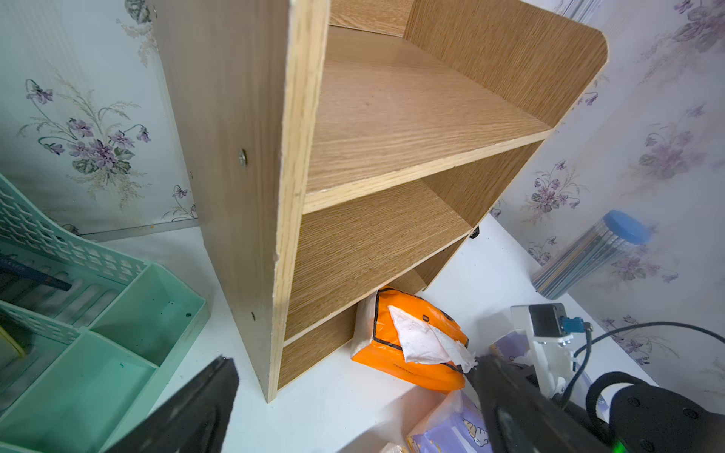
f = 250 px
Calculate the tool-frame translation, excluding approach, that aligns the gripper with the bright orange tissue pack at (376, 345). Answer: right 2.4 cm / down 19.7 cm
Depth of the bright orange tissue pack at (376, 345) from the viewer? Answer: 33.5 cm
